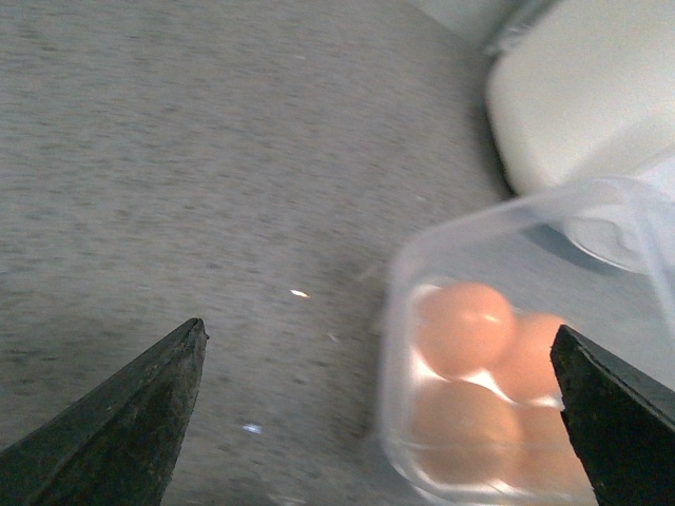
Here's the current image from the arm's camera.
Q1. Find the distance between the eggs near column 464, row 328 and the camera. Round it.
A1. About 17 cm.

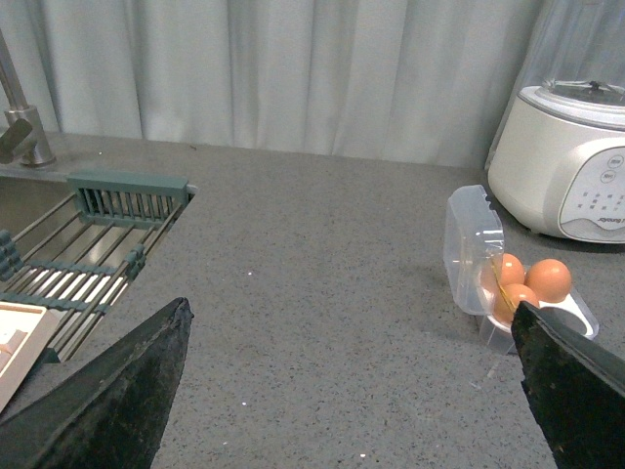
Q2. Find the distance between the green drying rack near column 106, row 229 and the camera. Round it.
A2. About 61 cm.

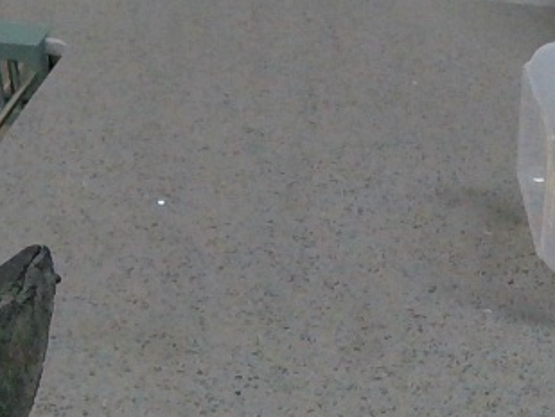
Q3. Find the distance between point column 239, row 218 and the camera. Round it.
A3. About 44 cm.

